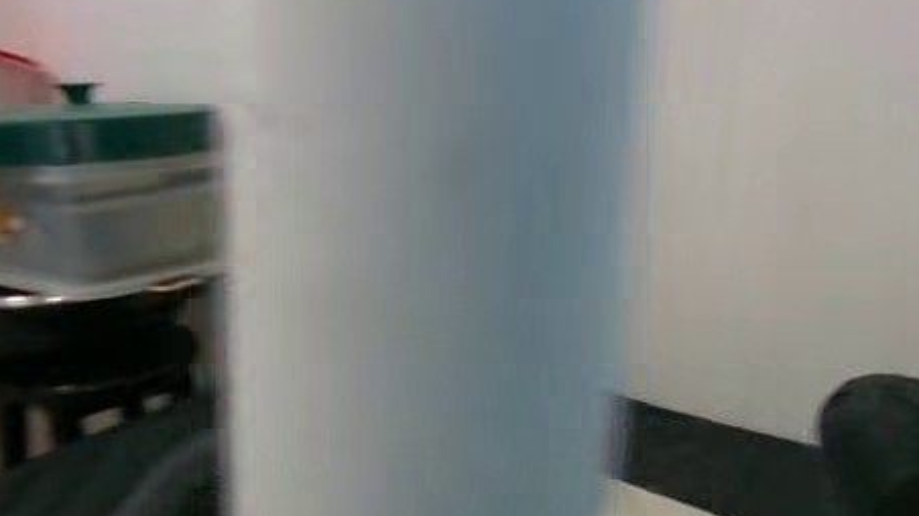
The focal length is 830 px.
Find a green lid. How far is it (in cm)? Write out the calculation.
Location: (72, 133)
Endpoints: (72, 106), (75, 161)
Size in the image = √((75 - 72)² + (161 - 106)²) = 55 px
Real size ≈ 5.8 cm
Distance from the camera = focal length × real size / size in the image = 830 × 5.8 / 55 = 87.5 cm
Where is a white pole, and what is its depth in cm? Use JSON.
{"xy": [427, 126], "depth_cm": 5.6}
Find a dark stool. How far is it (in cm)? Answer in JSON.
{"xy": [72, 387], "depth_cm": 95.5}
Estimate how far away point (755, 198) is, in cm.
75.6
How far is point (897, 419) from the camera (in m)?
0.086
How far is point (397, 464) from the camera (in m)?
0.060
